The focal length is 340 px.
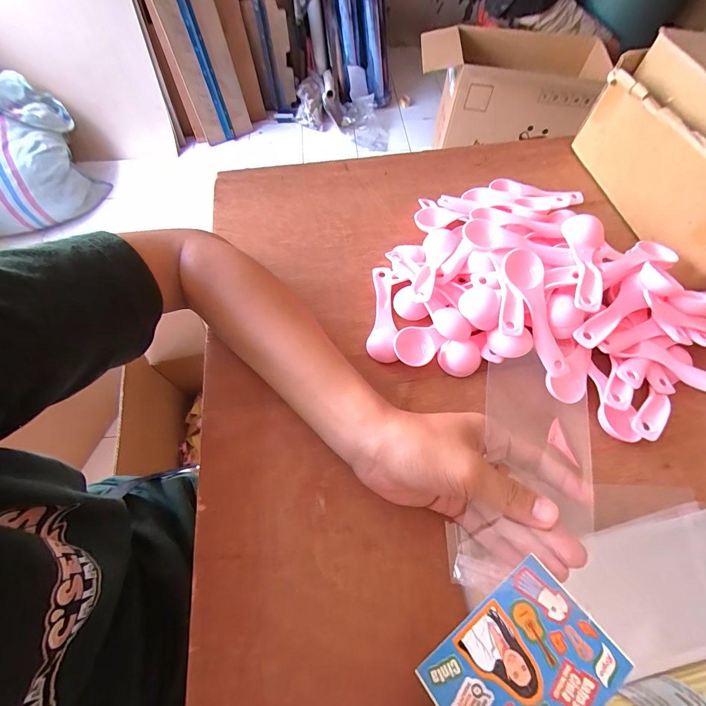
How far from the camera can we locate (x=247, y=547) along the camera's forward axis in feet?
0.801

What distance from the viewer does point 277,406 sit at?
0.293 meters

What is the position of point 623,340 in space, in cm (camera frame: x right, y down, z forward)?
(23.9, -1.1, 29.9)

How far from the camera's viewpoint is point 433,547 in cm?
24.3

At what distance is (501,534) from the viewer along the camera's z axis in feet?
0.712

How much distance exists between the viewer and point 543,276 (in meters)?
0.288

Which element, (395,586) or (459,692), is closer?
(459,692)

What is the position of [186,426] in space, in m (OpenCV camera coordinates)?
(-0.575, 0.254, 1.163)

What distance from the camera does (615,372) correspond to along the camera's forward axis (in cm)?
28.6

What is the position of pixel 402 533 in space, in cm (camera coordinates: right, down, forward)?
(3.7, 13.3, 24.9)

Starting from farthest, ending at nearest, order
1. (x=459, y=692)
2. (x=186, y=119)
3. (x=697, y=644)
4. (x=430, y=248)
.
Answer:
(x=186, y=119)
(x=430, y=248)
(x=697, y=644)
(x=459, y=692)

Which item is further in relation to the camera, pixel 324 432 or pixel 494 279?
pixel 494 279

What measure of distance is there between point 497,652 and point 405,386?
0.182m

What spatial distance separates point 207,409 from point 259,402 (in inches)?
1.83

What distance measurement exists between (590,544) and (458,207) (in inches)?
12.86

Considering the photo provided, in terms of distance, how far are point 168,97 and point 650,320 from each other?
2.835 m

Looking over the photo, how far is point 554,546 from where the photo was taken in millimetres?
202

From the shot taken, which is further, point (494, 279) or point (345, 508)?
point (494, 279)

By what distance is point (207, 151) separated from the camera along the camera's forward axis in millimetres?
2386

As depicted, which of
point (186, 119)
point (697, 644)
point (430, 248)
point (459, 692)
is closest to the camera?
point (459, 692)

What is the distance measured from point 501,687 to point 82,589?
0.269 meters

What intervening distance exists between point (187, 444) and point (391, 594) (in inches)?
42.63

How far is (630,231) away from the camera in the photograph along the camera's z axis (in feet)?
1.310
